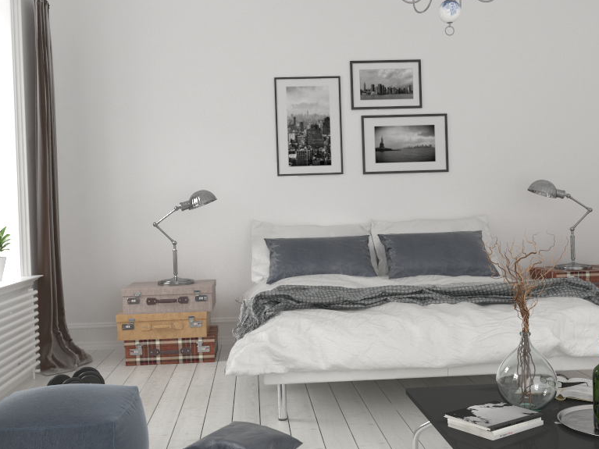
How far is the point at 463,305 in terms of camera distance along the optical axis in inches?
146

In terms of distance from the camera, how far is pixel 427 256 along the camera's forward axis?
5.13 meters

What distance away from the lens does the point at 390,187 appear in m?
5.78

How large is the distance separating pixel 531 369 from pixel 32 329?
10.9ft

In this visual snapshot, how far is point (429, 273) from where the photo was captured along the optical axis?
16.8ft

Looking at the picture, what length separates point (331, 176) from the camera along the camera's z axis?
226 inches

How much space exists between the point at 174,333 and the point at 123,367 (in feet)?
1.42

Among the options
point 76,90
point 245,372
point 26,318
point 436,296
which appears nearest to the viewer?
point 245,372

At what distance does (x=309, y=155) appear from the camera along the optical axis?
5.72 metres

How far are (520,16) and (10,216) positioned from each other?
4.34 metres

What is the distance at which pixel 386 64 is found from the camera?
5.75 meters

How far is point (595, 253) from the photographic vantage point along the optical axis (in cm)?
591

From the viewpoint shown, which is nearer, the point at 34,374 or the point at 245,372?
the point at 245,372

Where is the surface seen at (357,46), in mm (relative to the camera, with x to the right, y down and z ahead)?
(479, -1476, 5739)

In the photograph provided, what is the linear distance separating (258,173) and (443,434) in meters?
3.67

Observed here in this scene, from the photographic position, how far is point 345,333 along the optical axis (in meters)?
3.44

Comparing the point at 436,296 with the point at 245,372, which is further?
the point at 436,296

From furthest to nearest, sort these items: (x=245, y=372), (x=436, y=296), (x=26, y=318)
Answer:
(x=26, y=318), (x=436, y=296), (x=245, y=372)

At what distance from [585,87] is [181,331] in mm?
3899

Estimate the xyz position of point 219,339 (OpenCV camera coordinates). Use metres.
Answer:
(-0.66, 0.94, 5.68)

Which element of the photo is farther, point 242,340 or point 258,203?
point 258,203

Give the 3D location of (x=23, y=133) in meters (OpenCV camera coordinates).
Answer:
(-1.93, -0.64, 4.82)

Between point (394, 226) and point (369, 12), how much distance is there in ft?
5.89
